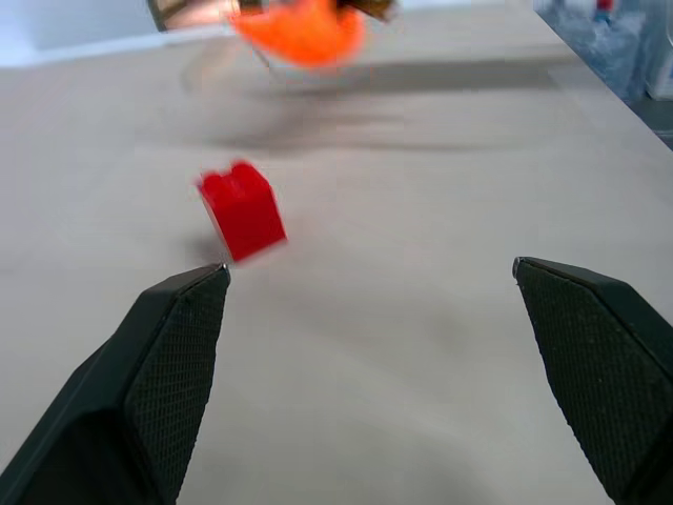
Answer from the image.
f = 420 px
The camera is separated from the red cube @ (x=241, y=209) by twenty centimetres.
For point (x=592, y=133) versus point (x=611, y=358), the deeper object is point (x=592, y=133).
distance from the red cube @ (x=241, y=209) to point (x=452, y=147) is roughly fifteen centimetres
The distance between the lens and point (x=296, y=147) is thirty-one centimetres.
